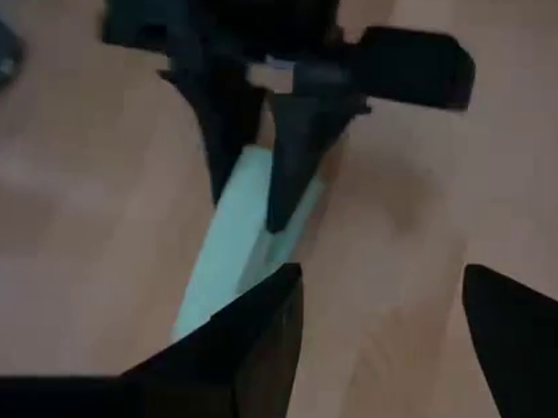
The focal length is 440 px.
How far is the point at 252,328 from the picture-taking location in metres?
0.072

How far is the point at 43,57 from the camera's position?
14.13 inches

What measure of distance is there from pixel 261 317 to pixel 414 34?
0.434 ft

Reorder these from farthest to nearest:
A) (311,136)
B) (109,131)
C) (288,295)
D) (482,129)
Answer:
1. (109,131)
2. (482,129)
3. (311,136)
4. (288,295)

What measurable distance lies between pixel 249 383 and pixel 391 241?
0.666 feet

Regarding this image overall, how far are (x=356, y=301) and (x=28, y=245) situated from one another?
221 mm

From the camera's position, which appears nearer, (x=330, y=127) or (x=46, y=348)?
(x=330, y=127)

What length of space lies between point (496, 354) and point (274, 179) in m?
0.149

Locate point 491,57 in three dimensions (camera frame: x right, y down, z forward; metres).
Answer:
(0.140, -0.101, 0.270)

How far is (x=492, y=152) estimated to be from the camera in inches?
9.96

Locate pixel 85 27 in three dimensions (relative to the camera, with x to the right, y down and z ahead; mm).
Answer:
(-147, -140, 357)

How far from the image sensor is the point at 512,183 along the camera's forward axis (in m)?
0.245

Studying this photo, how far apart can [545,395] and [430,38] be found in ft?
0.436

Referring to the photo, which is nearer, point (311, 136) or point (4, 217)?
point (311, 136)

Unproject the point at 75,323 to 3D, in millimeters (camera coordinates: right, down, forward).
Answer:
(-124, 71, 289)

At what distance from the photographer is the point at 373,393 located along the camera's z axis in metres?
0.233

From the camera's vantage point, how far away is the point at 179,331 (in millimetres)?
234

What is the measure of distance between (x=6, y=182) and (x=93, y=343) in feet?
0.450

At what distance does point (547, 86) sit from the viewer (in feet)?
0.836

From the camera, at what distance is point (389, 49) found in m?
0.164

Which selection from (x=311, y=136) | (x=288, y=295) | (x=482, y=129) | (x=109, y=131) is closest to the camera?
(x=288, y=295)

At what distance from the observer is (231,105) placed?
0.743 ft

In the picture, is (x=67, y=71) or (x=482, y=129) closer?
(x=482, y=129)
